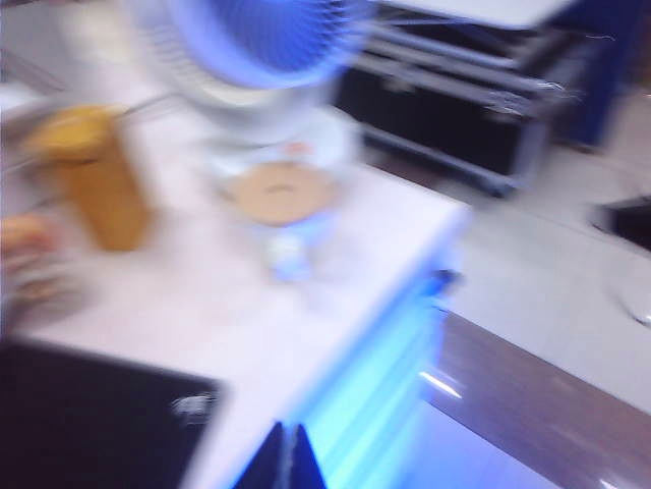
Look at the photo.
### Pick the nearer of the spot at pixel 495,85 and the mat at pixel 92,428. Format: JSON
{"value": "mat at pixel 92,428"}

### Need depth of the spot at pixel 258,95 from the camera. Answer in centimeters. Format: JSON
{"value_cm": 54.5}

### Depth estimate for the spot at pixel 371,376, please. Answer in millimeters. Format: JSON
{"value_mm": 498}

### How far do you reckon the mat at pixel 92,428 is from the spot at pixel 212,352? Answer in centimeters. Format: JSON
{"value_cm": 10.4}

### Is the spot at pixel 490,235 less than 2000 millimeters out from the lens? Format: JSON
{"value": true}

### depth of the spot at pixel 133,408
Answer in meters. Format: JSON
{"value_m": 0.367}

